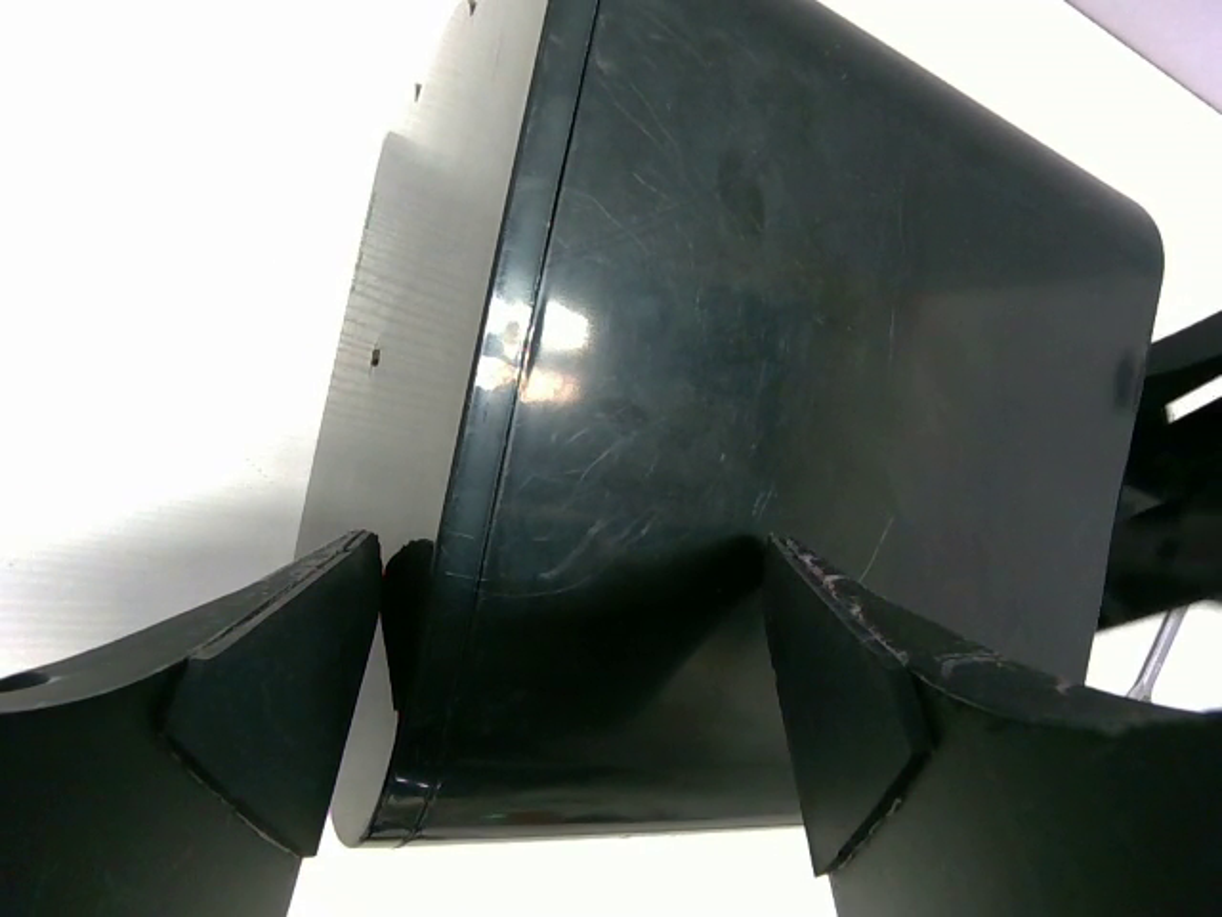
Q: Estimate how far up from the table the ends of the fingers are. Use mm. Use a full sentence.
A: The fingertips are 167 mm off the table.
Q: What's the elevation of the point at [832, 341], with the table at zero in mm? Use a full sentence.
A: The point at [832, 341] is 182 mm above the table.
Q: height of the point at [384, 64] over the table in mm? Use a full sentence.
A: Relative to the table, the height of the point at [384, 64] is 0 mm.
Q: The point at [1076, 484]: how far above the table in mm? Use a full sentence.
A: The point at [1076, 484] is 182 mm above the table.
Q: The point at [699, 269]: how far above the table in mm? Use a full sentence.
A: The point at [699, 269] is 182 mm above the table.
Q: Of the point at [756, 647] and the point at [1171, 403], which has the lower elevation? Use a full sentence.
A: Of the point at [756, 647] and the point at [1171, 403], the point at [1171, 403] is lower.
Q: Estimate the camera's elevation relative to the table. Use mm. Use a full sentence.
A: The camera is 302 mm above the table.
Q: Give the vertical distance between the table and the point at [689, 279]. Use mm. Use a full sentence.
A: The point at [689, 279] is 182 mm above the table.
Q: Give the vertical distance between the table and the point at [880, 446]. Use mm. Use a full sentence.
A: Measured up from the table, the point at [880, 446] is at 182 mm.
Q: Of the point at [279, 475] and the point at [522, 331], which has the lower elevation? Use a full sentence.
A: The one that's lower is the point at [279, 475].
